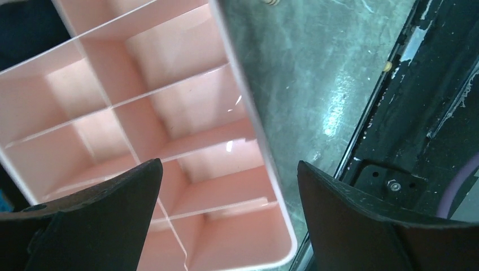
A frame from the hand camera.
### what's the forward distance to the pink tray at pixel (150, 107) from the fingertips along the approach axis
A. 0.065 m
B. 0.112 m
B

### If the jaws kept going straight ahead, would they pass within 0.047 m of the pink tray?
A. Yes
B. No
B

